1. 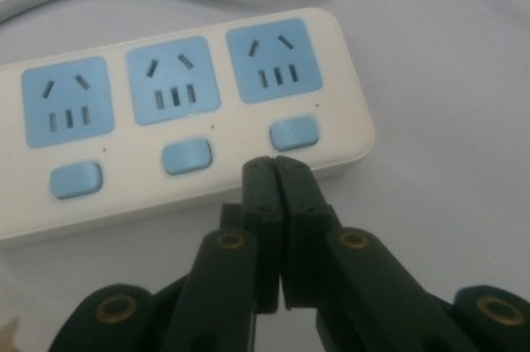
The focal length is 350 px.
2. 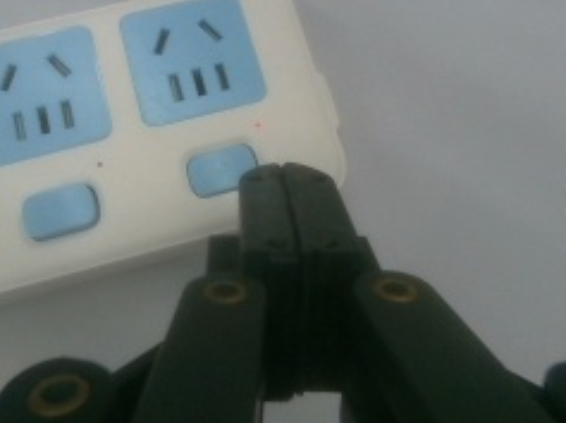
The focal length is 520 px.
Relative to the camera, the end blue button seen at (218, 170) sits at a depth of 0.13m.
